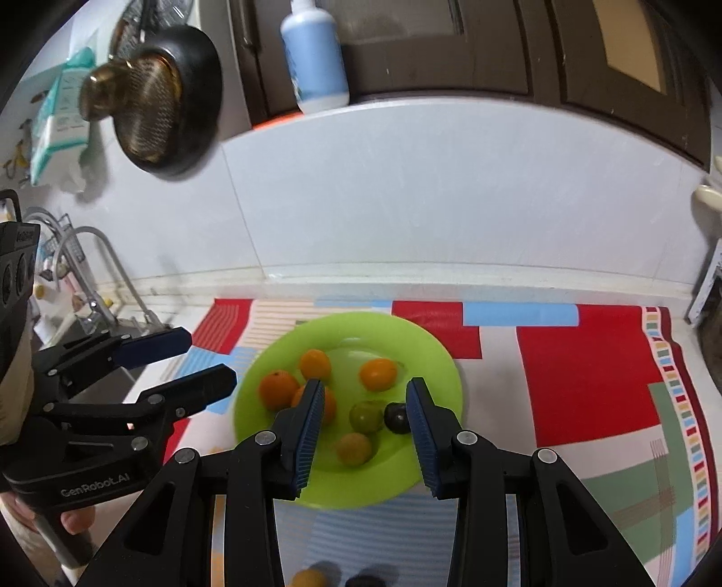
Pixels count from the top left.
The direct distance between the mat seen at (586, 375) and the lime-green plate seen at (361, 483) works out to 25 cm.
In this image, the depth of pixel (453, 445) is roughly 7 cm.
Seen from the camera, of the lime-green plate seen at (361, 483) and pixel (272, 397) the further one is pixel (272, 397).
